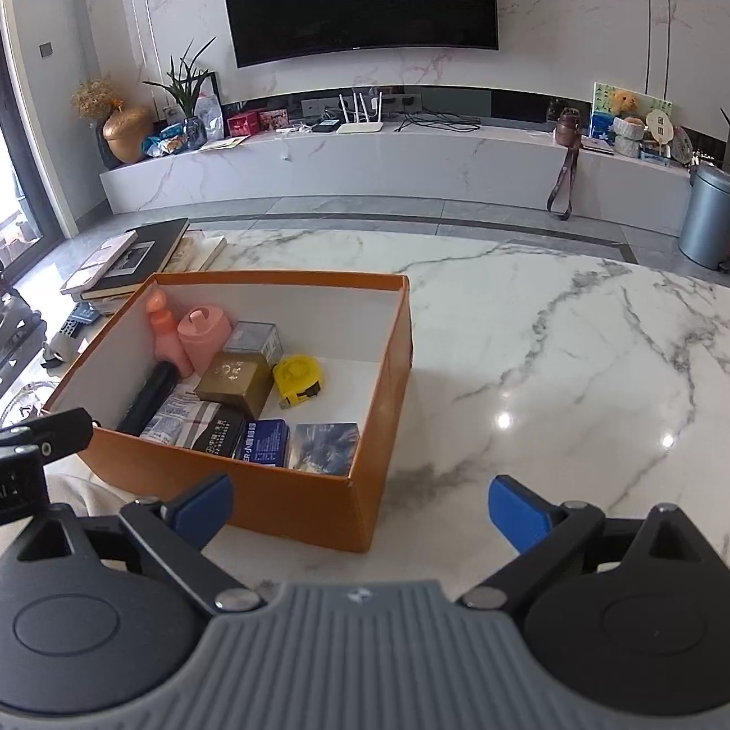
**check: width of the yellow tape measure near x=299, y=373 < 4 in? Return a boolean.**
True

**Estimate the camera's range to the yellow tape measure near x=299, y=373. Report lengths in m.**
0.421

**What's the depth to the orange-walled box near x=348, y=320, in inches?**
16.3

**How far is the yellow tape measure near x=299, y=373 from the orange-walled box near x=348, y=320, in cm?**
7.2

